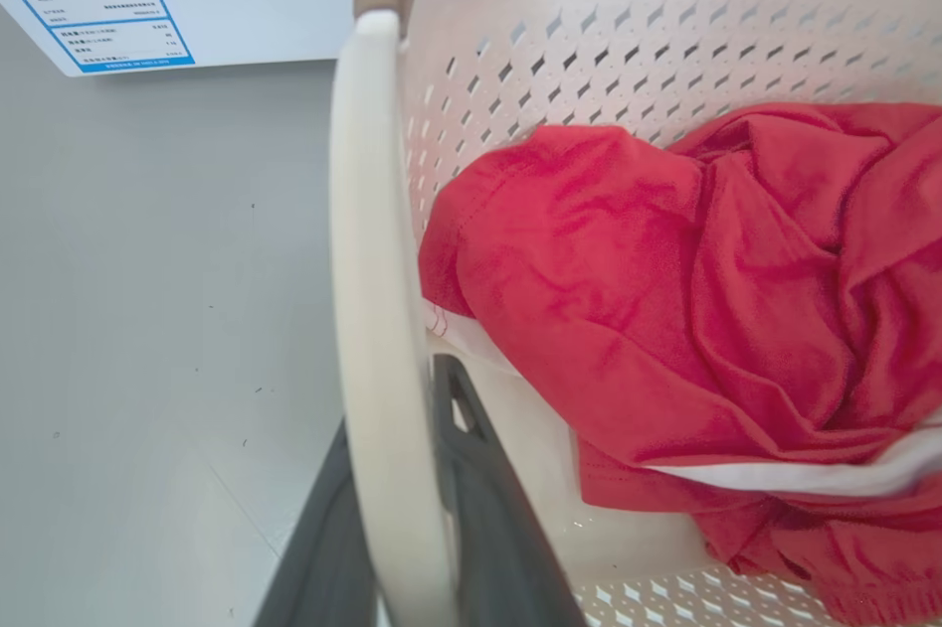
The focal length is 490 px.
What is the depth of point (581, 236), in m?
0.198
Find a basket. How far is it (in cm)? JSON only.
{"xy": [645, 42], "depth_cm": 18.5}
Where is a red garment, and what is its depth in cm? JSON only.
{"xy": [737, 288], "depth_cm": 17.8}
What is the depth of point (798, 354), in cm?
17.3
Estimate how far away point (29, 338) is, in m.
0.209
